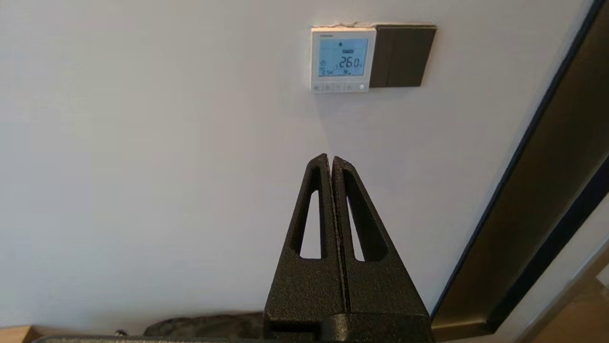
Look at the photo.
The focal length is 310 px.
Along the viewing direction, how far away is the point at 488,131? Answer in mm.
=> 533 millimeters from the camera.
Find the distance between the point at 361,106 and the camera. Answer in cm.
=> It's about 47 centimeters away.
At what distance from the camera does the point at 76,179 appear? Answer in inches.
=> Around 19 inches.
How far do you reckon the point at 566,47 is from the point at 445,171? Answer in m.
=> Best guess: 0.25 meters.
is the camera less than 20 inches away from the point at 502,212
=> nope
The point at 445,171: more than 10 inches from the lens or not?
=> yep
